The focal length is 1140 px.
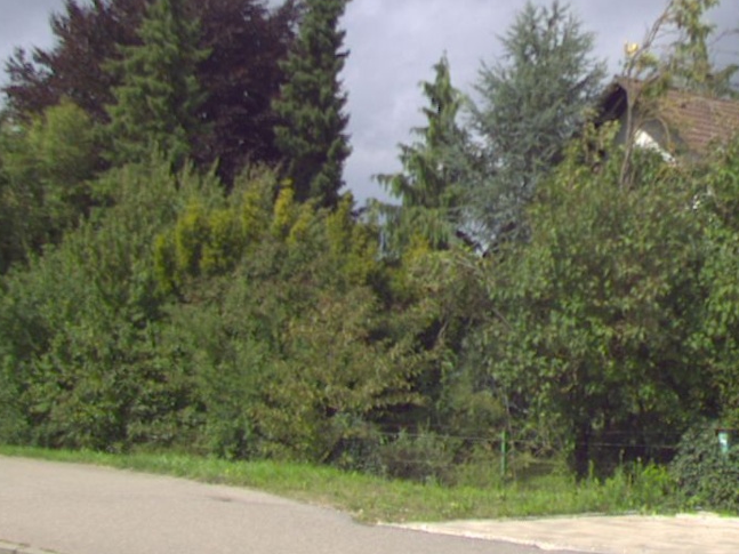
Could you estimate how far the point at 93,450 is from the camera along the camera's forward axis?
17.0m

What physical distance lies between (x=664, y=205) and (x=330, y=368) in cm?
585

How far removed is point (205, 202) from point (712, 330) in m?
11.4

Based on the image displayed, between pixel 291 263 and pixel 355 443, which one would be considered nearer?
pixel 355 443

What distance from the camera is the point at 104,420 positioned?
19641 mm

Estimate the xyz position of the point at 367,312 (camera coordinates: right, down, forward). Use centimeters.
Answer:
(-2, 55, 1809)

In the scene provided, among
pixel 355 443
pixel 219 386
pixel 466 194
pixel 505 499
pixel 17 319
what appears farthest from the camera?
pixel 466 194

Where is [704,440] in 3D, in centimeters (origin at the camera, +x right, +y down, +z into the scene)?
(341, 162, 1138)

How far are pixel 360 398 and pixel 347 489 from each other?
13.6 ft

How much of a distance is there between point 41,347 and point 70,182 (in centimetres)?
1094

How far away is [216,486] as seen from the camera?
11774mm

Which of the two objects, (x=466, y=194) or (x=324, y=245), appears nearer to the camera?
(x=324, y=245)

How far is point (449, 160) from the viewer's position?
1004 inches

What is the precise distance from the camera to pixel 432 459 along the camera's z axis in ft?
51.4

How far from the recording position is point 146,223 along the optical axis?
70.7 ft

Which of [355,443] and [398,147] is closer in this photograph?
[355,443]

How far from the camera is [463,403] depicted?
60.5 ft

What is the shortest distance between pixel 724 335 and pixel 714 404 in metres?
0.78

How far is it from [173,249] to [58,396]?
300 centimetres

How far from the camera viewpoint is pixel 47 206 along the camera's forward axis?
31563 millimetres

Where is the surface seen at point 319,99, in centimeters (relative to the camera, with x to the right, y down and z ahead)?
(-130, -451, 3038)

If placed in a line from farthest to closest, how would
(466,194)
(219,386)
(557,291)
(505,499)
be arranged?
(466,194) > (219,386) > (557,291) > (505,499)

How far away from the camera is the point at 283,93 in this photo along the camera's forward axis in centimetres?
3419
